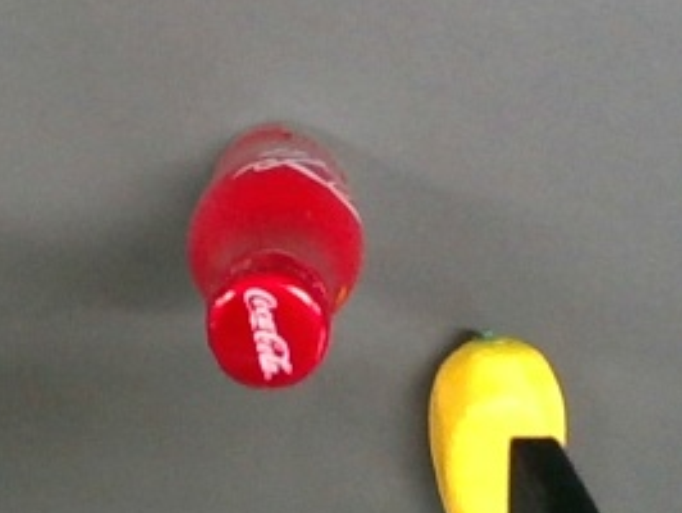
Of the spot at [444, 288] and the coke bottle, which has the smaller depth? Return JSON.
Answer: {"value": "coke bottle"}
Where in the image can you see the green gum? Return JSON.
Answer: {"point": null}
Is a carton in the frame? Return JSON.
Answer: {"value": false}
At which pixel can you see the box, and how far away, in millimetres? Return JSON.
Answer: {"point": null, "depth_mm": null}
